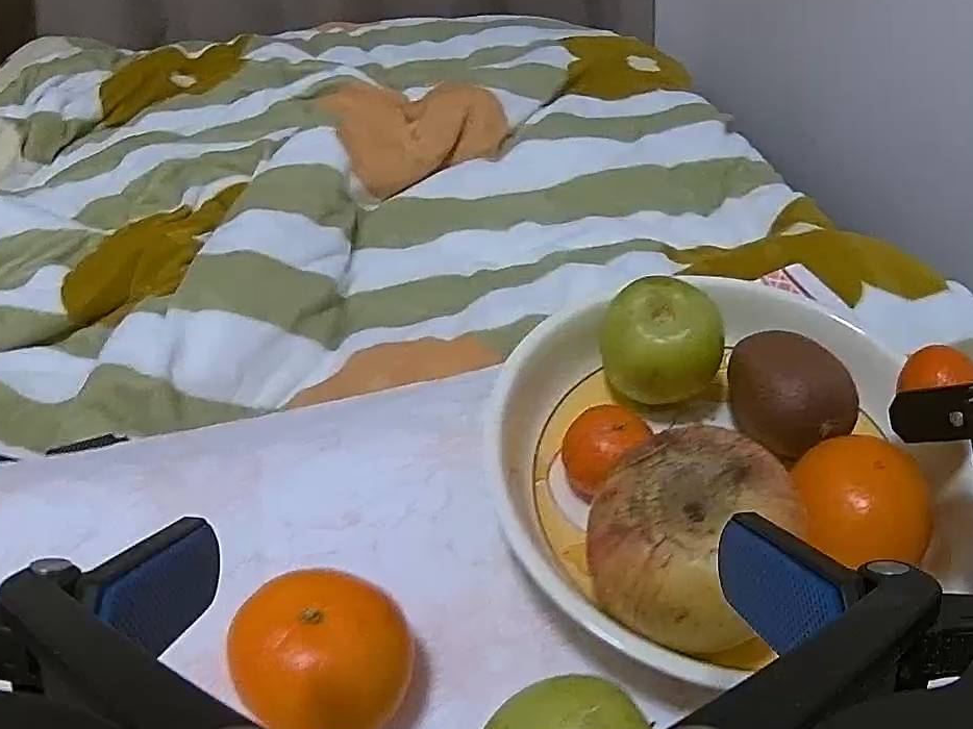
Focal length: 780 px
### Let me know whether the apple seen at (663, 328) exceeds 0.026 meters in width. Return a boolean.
true

